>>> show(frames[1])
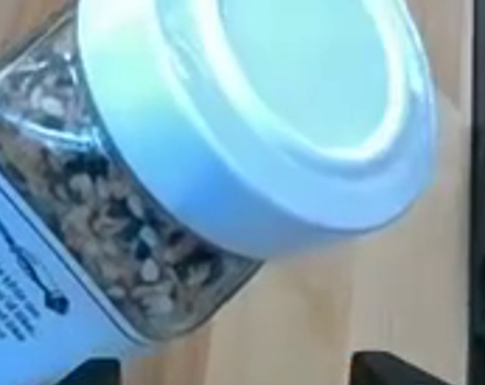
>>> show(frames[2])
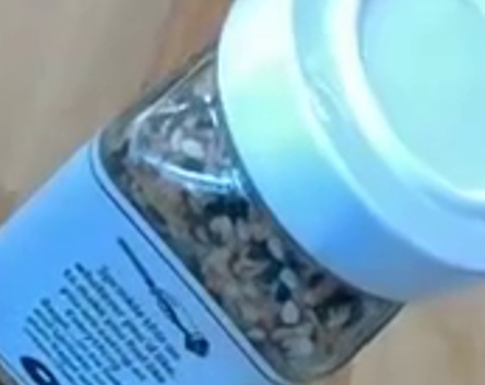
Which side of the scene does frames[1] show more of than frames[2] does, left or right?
right
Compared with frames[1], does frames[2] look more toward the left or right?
left
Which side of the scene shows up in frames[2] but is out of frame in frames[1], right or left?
left
